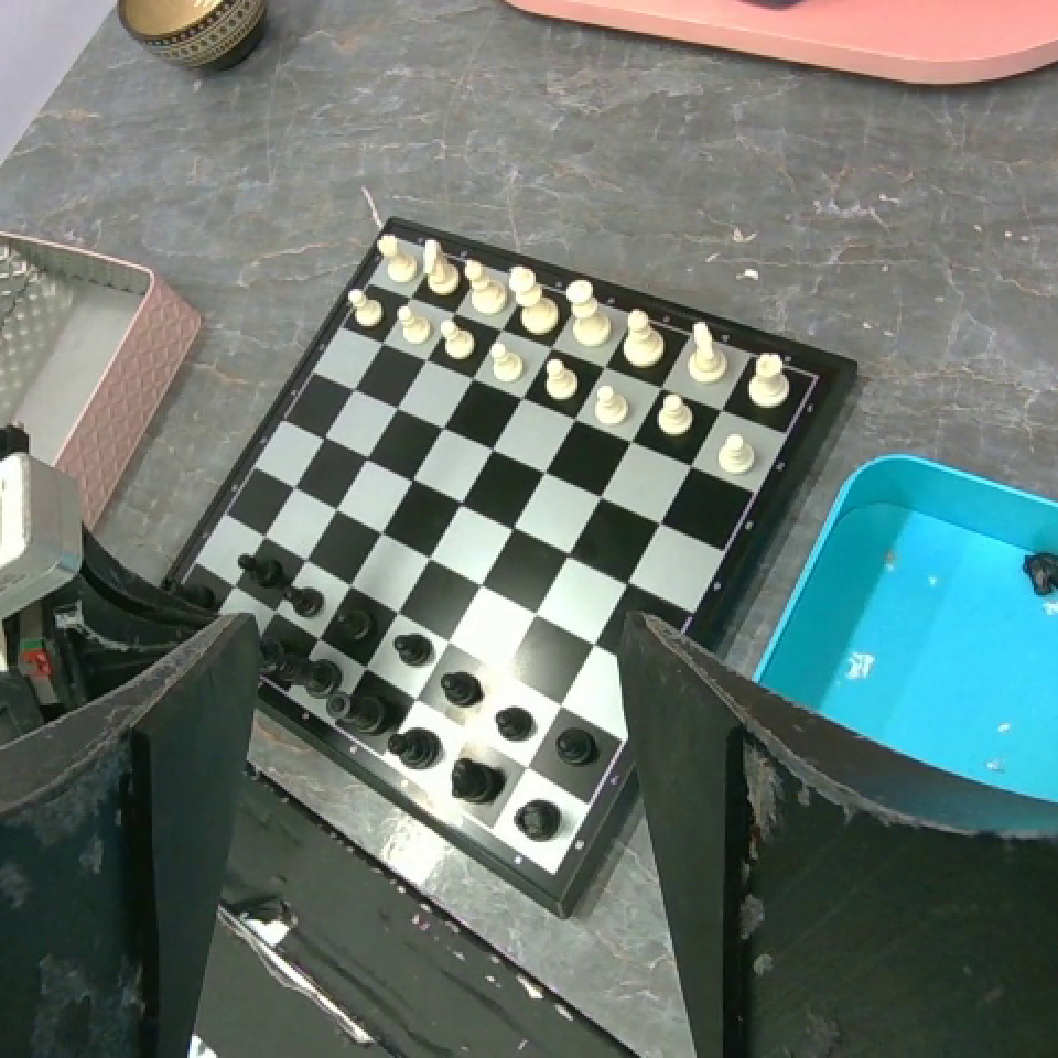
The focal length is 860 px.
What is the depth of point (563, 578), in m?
0.41
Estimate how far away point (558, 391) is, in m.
0.44
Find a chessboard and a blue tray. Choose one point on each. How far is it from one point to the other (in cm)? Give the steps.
Chessboard: at (512, 457), depth: about 43.7 cm
Blue tray: at (920, 638), depth: about 36.3 cm
Difference across the image: about 18.7 cm
Depth difference = 43.7 - 36.3 = 7.4 cm
Distance = sqrt(difference across the image^2 + depth difference^2) = sqrt(18.7^2 + 7.4^2) = 20.1 cm
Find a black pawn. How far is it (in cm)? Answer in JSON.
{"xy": [536, 821], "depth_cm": 36.6}
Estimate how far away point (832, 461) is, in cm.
40.1
